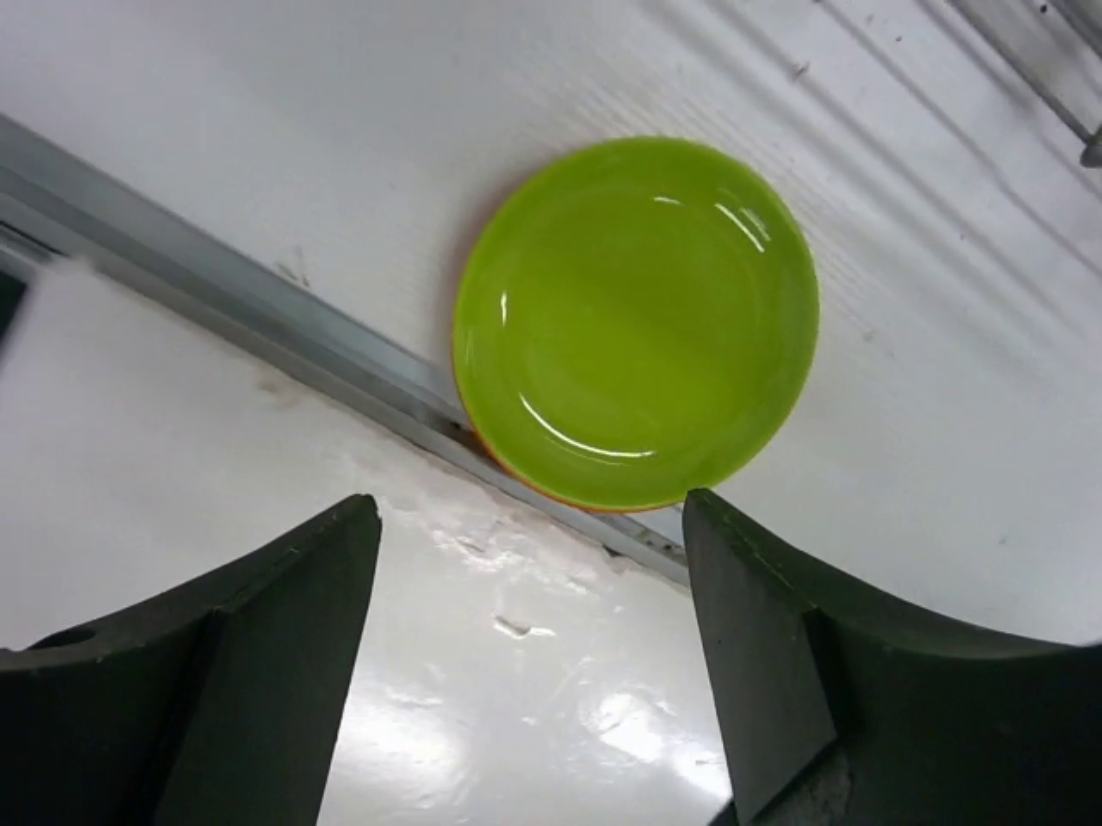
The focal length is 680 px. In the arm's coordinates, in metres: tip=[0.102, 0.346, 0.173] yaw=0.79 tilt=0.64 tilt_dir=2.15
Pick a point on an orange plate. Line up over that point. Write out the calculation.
Orange plate: pixel (512, 463)
Where the gripper would land: (493, 388)
Offset right in the picture: about 0.007 m
Offset up in the picture: about -0.033 m
Picture right, in the arm's axes = (cos(yaw), sin(yaw)) = (cos(0.79), sin(0.79)) = (0.704, 0.710)
Picture up, in the arm's axes = (-sin(yaw), cos(yaw)) = (-0.710, 0.704)
Move = offset right * picture right + offset up * picture up = 0.007 * (0.704, 0.710) + (-0.033) * (-0.710, 0.704) = (0.028, -0.018) m
New position = tip + move = (0.102, 0.346) + (0.028, -0.018) = (0.130, 0.328) m
Length of the move = sqrt(0.028^2 + (-0.018)^2) = 0.033 m
Lined up before the move (within 0.02 m)? 0.033 >= 0.02, so no
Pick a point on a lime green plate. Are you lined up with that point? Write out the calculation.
Lime green plate: pixel (636, 320)
Where the gripper would land: (493, 388)
Offset right in the picture: about 0.061 m
Offset up in the picture: about 0.024 m
Picture right, in the arm's axes = (cos(yaw), sin(yaw)) = (cos(0.79), sin(0.79)) = (0.704, 0.710)
Picture up, in the arm's axes = (-sin(yaw), cos(yaw)) = (-0.710, 0.704)
Move = offset right * picture right + offset up * picture up = 0.061 * (0.704, 0.710) + 0.024 * (-0.710, 0.704) = (0.026, 0.060) m
New position = tip + move = (0.102, 0.346) + (0.026, 0.060) = (0.128, 0.406) m
Length of the move = sqrt(0.026^2 + 0.060^2) = 0.065 m
Lined up (within 0.02 m)? 0.065 >= 0.02, so no
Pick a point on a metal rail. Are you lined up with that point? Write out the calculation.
Metal rail: pixel (205, 241)
Where the gripper would land: (493, 388)
Offset right in the picture: about -0.105 m
Offset up in the picture: about 0.059 m
Picture right, in the arm's axes = (cos(yaw), sin(yaw)) = (cos(0.79), sin(0.79)) = (0.704, 0.710)
Picture up, in the arm's axes = (-sin(yaw), cos(yaw)) = (-0.710, 0.704)
Move = offset right * picture right + offset up * picture up = -0.105 * (0.704, 0.710) + 0.059 * (-0.710, 0.704) = (-0.116, -0.033) m
New position = tip + move = (0.102, 0.346) + (-0.116, -0.033) = (-0.014, 0.313) m
Length of the move = sqrt((-0.116)^2 + (-0.033)^2) = 0.121 m
Lined up (within 0.02 m)? 0.121 >= 0.02, so no
